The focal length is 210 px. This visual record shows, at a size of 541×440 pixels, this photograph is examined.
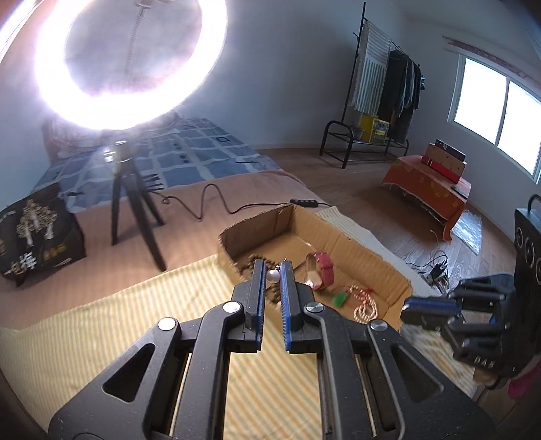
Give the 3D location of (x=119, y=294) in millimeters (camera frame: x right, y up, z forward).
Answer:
(-220, -118, 228)

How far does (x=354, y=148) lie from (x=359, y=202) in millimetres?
1300

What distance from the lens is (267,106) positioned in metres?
1.667

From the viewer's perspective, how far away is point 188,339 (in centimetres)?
6.3

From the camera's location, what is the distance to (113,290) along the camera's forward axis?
235 millimetres

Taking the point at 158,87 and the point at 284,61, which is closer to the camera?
the point at 158,87

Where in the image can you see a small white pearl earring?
(272,276)

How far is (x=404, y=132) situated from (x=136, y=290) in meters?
2.742

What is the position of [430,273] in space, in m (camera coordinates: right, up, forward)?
(0.761, -0.284, 0.752)

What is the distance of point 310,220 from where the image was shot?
0.368m

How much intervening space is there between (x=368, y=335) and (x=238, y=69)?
1753 mm

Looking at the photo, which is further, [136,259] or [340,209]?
[340,209]

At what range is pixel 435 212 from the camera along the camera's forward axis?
1.208 metres

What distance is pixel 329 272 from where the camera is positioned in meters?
0.269

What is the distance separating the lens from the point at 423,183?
1243 millimetres

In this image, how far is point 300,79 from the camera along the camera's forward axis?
163.5cm

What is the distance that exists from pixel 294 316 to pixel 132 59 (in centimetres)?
30.2

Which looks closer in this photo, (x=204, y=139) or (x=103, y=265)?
(x=103, y=265)
